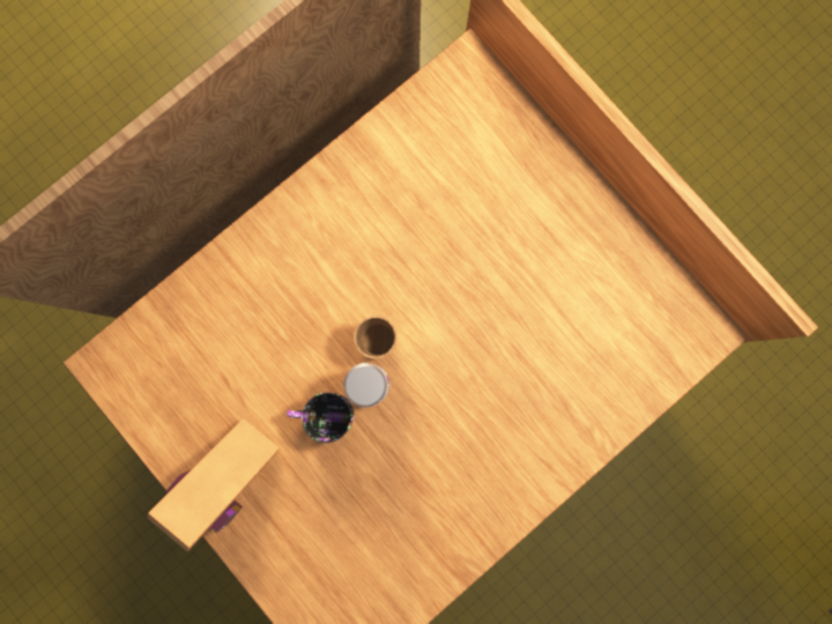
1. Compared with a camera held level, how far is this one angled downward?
85 deg.
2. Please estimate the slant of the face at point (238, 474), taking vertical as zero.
53 deg.
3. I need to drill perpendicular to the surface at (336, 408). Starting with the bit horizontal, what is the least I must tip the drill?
90 deg.
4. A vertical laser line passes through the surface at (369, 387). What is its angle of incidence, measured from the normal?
0 deg.
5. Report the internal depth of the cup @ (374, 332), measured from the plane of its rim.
0.08 m.
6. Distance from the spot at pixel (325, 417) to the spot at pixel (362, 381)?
0.15 m.
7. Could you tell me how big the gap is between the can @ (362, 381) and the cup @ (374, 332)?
0.01 m.
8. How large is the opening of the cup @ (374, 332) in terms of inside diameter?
0.06 m.
